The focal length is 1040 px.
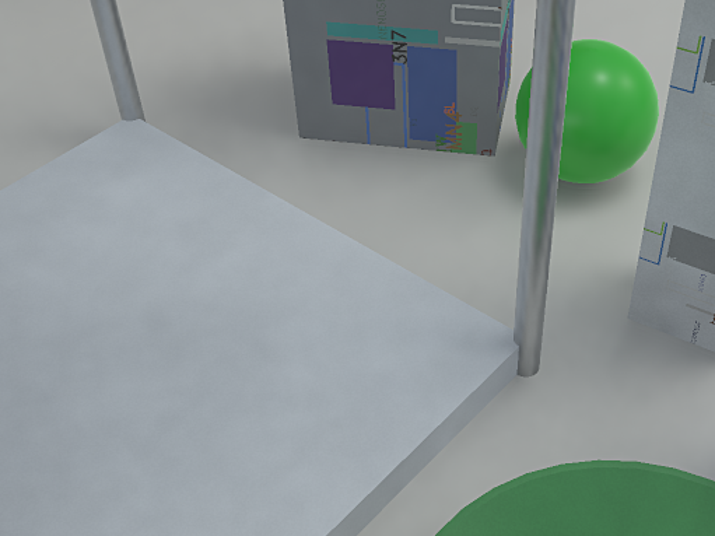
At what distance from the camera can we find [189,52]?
0.605 m

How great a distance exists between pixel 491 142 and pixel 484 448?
7.12 inches

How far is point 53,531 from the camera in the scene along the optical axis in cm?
35.6

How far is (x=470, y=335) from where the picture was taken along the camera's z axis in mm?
410

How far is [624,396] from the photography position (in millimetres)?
404

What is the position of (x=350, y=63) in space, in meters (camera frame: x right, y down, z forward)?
(-0.003, -0.098, 0.501)

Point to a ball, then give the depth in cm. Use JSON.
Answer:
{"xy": [600, 112], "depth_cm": 45.3}

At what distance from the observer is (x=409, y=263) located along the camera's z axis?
46.6cm

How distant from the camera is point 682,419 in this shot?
0.394 metres

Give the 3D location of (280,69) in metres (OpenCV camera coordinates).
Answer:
(-0.043, -0.111, 0.588)

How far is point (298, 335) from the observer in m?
0.415

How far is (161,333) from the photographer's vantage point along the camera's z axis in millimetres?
420
